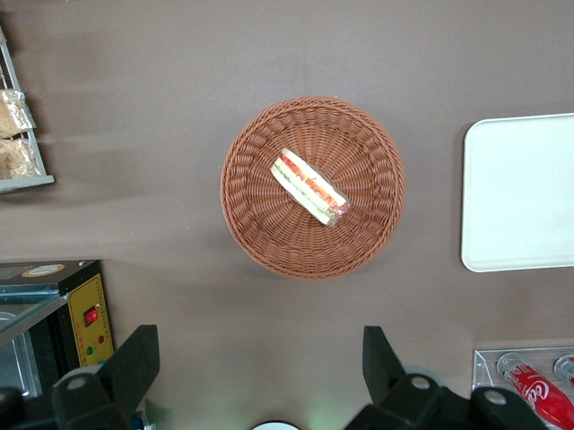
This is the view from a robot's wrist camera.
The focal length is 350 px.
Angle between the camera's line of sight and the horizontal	79 deg
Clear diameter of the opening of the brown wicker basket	10.7 inches
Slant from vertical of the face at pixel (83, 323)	2 deg
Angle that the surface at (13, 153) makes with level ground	16 deg
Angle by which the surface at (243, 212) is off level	57 deg
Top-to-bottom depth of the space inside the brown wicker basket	1.8 inches
